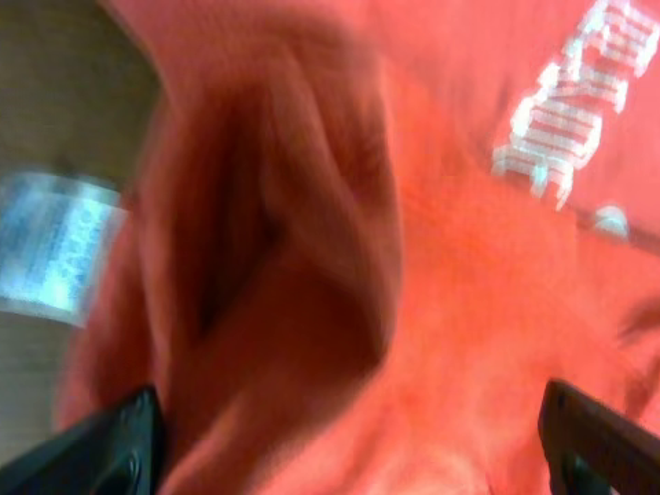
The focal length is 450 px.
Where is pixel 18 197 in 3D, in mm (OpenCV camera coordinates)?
(-77, -12, 114)

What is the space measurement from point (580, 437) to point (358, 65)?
0.113 metres

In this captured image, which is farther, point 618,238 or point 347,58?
point 618,238

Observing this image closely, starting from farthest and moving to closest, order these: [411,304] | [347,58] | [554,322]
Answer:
[554,322] → [411,304] → [347,58]

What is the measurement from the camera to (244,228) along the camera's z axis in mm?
133

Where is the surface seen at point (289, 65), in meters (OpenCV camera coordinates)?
(-0.011, -0.052, 0.128)

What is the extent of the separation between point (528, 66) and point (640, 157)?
0.075 m

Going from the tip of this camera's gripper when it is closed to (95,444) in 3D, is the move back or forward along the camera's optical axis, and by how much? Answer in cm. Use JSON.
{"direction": "back", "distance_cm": 2.1}

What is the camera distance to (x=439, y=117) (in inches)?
5.93

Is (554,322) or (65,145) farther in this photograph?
(554,322)

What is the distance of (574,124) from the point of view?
0.566 feet

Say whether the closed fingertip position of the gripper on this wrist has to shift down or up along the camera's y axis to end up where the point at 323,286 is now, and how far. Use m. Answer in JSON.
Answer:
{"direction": "up", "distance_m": 0.023}

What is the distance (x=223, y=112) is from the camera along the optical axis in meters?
0.126

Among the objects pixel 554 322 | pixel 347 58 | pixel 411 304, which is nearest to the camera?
pixel 347 58

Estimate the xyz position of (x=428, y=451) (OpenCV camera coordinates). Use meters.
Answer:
(0.036, 0.075, 0.160)

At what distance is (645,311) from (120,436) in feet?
0.742

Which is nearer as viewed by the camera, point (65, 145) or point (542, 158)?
point (65, 145)

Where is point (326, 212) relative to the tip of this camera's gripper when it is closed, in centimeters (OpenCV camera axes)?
(-0.5, -4.4, 3.4)

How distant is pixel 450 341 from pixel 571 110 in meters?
0.103

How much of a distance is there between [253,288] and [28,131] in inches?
2.69

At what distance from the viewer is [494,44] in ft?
0.507

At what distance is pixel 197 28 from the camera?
0.121 metres

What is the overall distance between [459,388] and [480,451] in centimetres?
3.0

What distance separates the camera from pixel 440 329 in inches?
6.29

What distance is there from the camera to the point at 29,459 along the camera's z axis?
2.60 inches

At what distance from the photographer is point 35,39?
110mm

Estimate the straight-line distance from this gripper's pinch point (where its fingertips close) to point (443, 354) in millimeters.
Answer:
75
